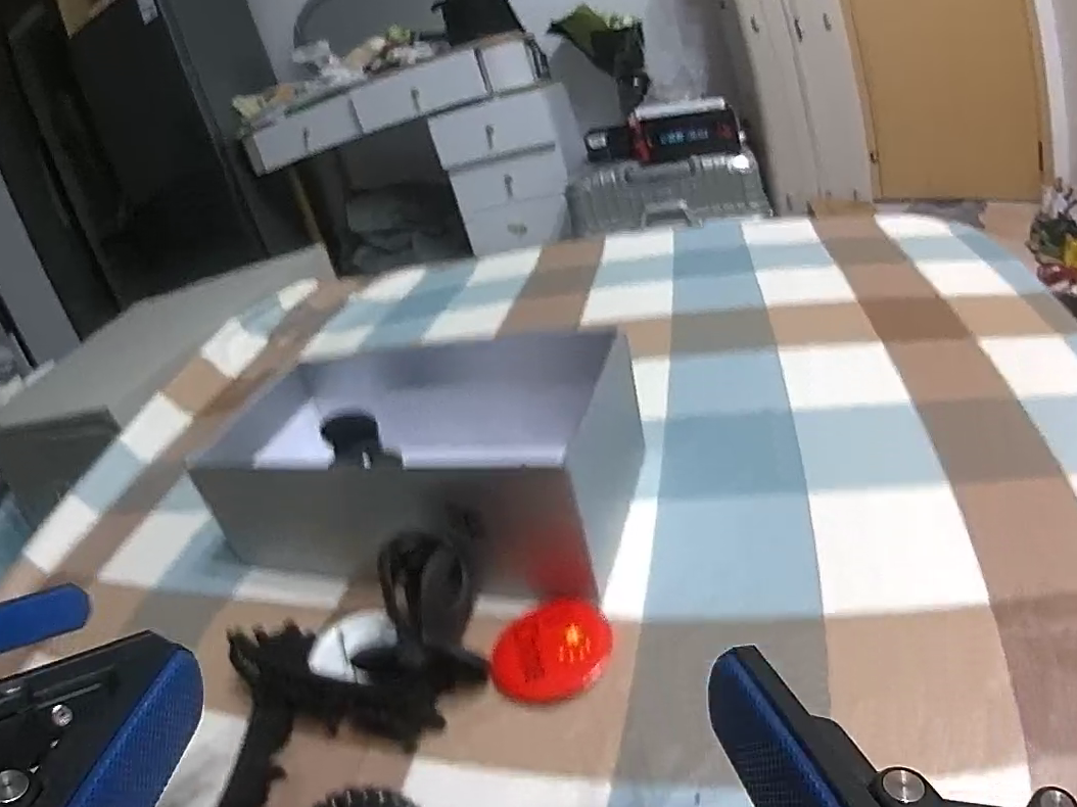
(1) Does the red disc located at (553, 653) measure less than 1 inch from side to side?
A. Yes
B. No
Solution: B
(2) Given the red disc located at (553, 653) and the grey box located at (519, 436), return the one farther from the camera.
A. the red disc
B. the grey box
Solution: B
